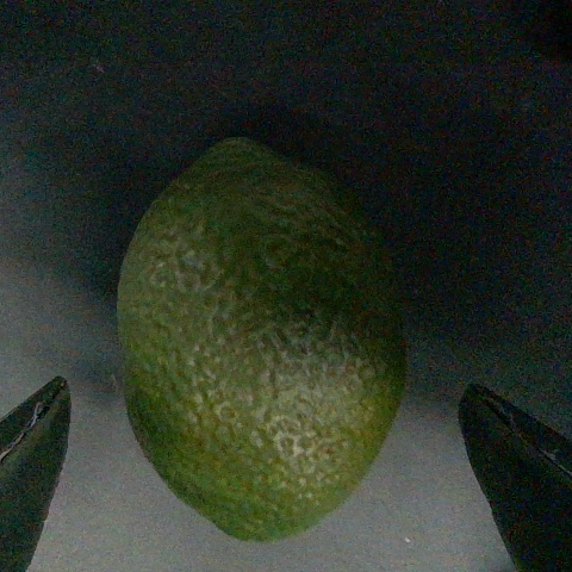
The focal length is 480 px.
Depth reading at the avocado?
3.1 inches

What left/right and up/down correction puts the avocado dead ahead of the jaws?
0.1 inches to the left / 0.9 inches up

